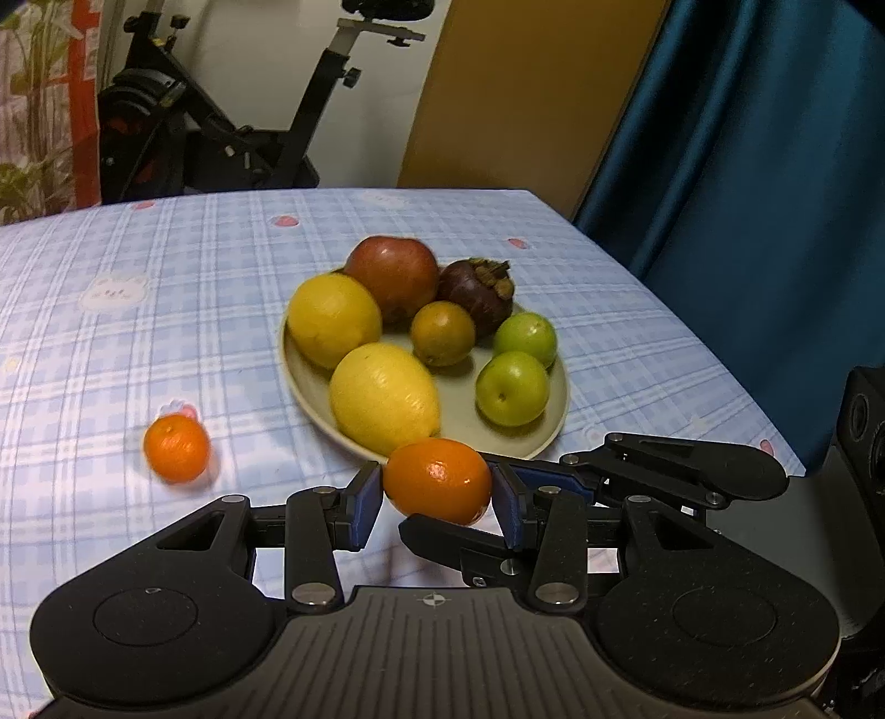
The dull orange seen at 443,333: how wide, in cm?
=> approximately 4.3 cm
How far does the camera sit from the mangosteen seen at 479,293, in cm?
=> approximately 28.3 cm
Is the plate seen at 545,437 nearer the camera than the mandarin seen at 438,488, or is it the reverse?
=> the mandarin
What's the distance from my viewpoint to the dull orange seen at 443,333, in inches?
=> approximately 10.2 in
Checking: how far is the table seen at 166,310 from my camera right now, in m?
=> approximately 0.258 m
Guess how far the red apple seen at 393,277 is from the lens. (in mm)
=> approximately 263 mm
